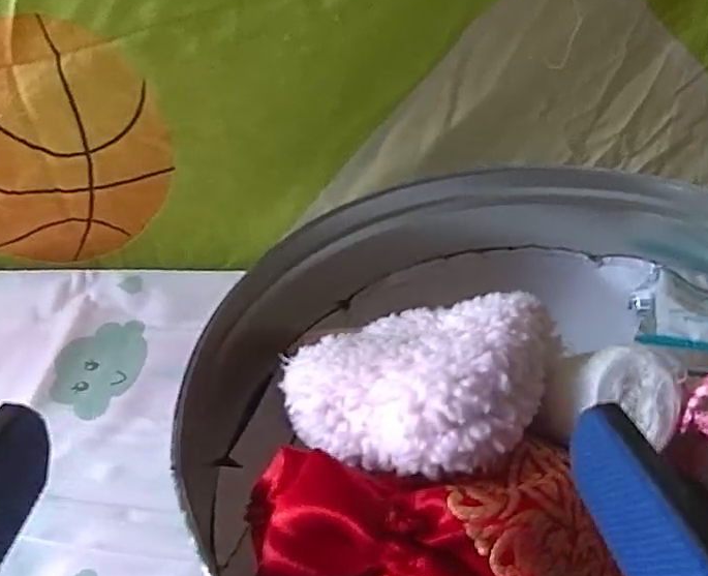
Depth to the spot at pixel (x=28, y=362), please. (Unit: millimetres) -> Somewhere near 278mm.
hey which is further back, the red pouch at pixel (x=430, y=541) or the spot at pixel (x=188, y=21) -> The spot at pixel (x=188, y=21) is the farther one.
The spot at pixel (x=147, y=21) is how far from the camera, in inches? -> Around 9.2in.
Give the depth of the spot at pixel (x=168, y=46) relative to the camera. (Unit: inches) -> That's 9.6in.
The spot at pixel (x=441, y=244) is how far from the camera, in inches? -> Roughly 11.8in from the viewpoint.
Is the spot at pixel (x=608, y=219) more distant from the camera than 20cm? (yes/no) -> yes
